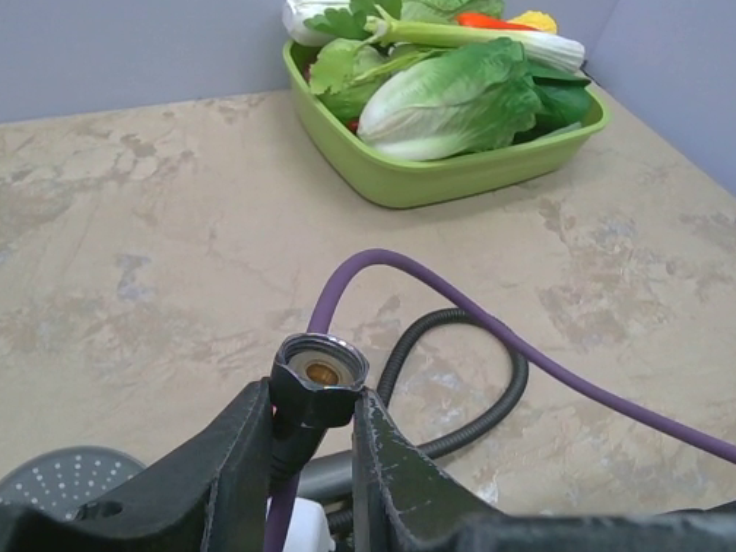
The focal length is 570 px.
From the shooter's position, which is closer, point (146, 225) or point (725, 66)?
point (146, 225)

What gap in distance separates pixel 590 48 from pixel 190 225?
2.527ft

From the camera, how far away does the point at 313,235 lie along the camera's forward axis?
0.581m

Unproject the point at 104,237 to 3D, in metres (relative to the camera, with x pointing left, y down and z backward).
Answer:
(0.250, -0.037, -0.529)

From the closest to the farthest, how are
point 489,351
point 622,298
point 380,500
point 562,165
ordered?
point 380,500, point 489,351, point 622,298, point 562,165

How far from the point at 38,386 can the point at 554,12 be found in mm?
858

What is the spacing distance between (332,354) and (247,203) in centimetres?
47.7

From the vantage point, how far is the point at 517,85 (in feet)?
1.756

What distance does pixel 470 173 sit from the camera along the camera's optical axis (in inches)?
23.91

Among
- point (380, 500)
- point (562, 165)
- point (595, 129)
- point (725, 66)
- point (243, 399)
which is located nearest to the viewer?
point (380, 500)

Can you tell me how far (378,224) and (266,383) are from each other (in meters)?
0.481

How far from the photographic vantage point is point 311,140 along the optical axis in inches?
27.13

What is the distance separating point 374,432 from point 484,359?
42.3 centimetres

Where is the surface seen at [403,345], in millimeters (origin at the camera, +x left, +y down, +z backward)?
(-31, 61, -501)

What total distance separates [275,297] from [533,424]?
0.251m

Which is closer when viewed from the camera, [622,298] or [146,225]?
[146,225]

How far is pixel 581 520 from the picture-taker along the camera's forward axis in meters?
0.034

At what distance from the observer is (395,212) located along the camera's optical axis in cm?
62.9

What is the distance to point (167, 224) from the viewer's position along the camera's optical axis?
1.823 ft

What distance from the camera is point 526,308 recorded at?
0.568m

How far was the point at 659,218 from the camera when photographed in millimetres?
713

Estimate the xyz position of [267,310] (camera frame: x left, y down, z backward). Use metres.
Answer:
(0.090, 0.031, -0.508)

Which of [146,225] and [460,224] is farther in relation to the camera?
[460,224]
